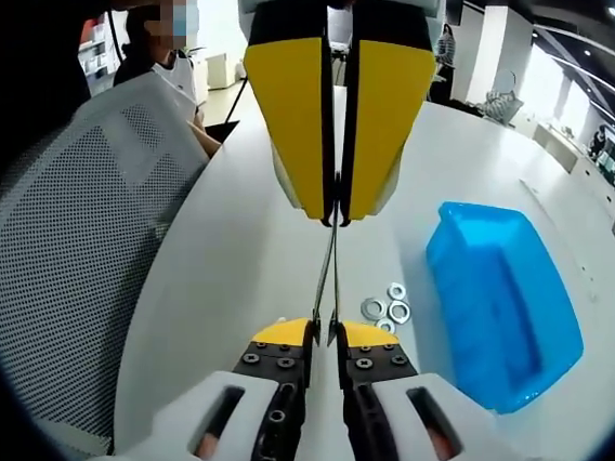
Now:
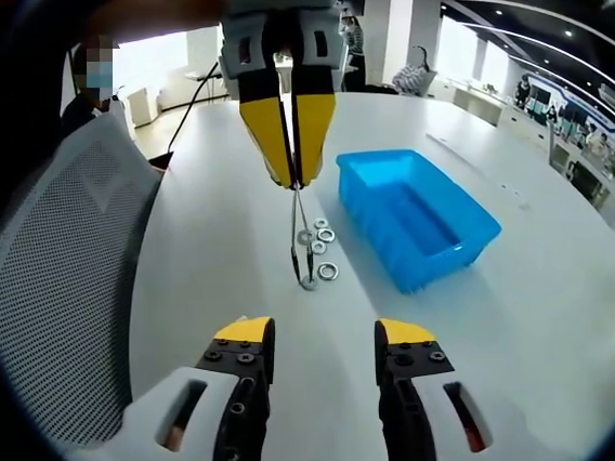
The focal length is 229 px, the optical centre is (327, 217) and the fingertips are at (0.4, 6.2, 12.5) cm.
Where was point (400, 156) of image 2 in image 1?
[507, 217]
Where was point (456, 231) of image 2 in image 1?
[539, 340]
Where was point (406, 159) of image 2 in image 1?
[513, 222]
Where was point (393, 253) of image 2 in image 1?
[475, 368]
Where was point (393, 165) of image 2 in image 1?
[498, 227]
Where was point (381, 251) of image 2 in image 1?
[460, 355]
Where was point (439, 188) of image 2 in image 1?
[537, 272]
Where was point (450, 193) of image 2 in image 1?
[548, 283]
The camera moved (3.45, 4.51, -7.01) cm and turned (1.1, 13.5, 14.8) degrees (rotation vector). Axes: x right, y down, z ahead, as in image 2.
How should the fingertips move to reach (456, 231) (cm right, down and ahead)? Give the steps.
Same point in image 1: (539, 340)
Lens distortion: too large to triangulate
Depth by eye ≈ 23.8 cm
Right of the camera ≈ 15.1 cm
Down from the camera ≈ 1.5 cm
From the fingertips = (right, down, depth) - fingertips = (15.1, 1.5, 23.8) - (0.4, 6.2, 12.5) = (14.7, -4.7, 11.3) cm
Between the fingers? no
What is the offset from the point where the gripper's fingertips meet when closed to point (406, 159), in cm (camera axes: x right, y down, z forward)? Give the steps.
Same point in image 1: (513, 222)
Lens distortion: too large to triangulate
Depth by eye ≈ 29.2 cm
Right of the camera ≈ 10.8 cm
Down from the camera ≈ -8.0 cm
From the fingertips = (right, down, depth) - fingertips = (10.8, -8.0, 29.2) - (0.4, 6.2, 12.5) = (10.4, -14.2, 16.7) cm
Between the fingers? no
